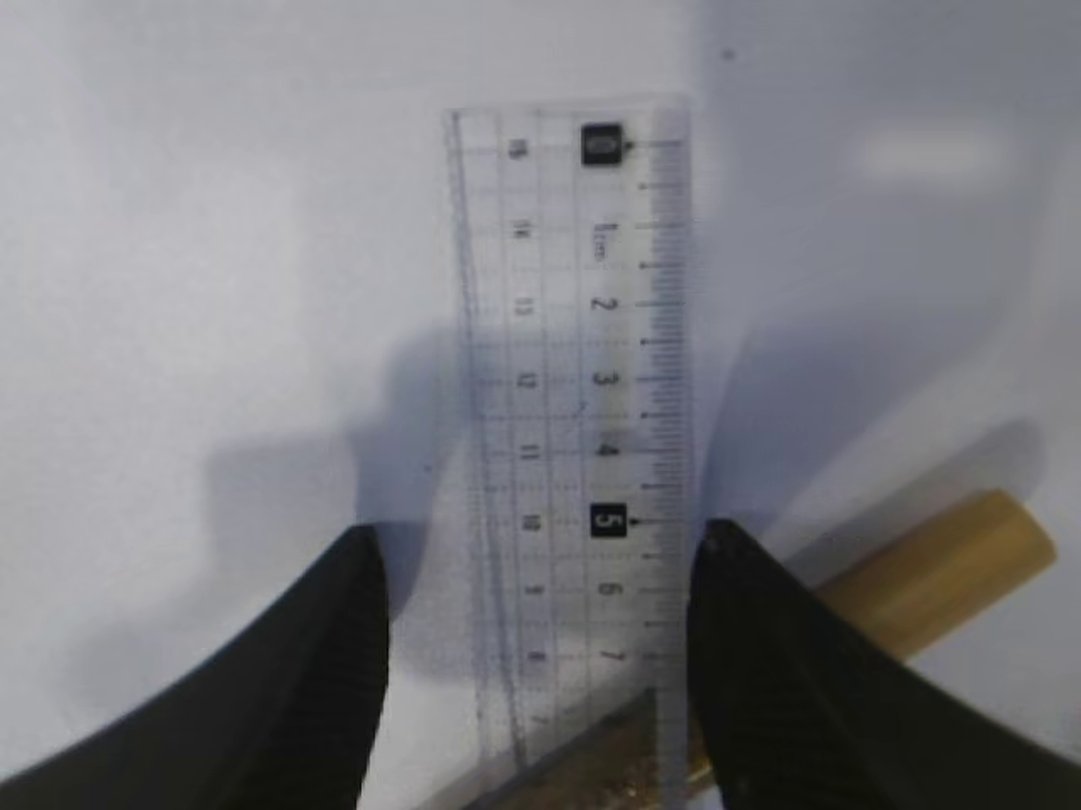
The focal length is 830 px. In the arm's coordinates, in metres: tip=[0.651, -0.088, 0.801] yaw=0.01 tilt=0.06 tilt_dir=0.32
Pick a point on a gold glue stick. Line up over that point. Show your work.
Gold glue stick: pixel (946, 566)
Going straight down, the gripper lands at: (536, 546)
Error right in the picture: about 0.057 m
Error up in the picture: about 0.000 m
Picture right, in the arm's axes = (cos(yaw), sin(yaw)) = (cos(0.01), sin(0.01)) = (1.000, 0.010)
Picture up, in the arm's axes = (-sin(yaw), cos(yaw)) = (-0.010, 1.000)
Move = error right * picture right + error up * picture up = 0.057 * (1.000, 0.010) + 0.000 * (-0.010, 1.000) = (0.057, 0.001) m
New position = tip + move = (0.651, -0.088) + (0.057, 0.001) = (0.708, -0.087) m
Length of the move = sqrt(0.057^2 + 0.001^2) = 0.057 m
Lined up to begin with (within 0.02 m)? 0.057 >= 0.02, so no
